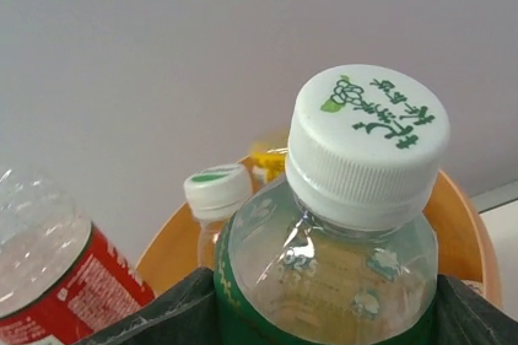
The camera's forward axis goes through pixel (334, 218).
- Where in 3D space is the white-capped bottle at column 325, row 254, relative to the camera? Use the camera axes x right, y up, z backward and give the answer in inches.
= (-0.1, -0.3, -4.2)
